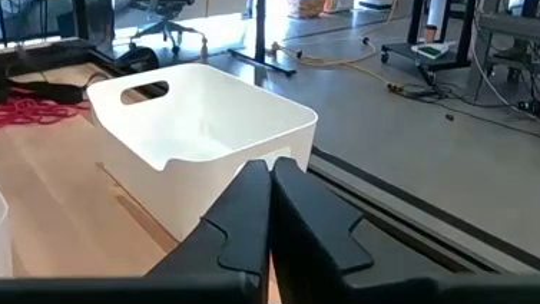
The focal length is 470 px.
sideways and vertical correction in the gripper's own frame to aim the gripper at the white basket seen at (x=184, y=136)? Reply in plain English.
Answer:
The gripper should go 6.2 centimeters left and 16.2 centimeters down.
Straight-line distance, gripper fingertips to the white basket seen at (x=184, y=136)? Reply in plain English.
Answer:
I'd put it at 41.5 centimeters.
